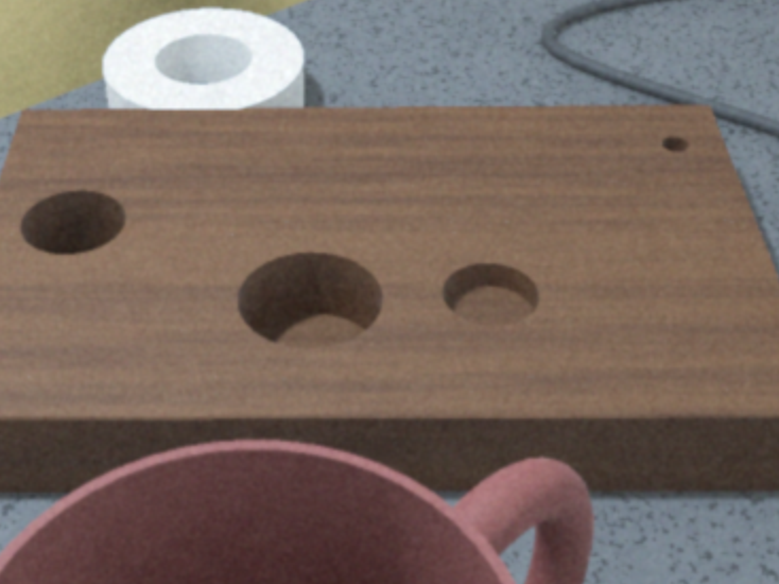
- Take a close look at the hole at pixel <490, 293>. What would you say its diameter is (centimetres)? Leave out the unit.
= 2.4
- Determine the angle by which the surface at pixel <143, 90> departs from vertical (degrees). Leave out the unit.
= 89
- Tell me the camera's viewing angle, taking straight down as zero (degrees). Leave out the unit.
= 49
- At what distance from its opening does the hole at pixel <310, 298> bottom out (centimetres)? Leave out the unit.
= 2.1
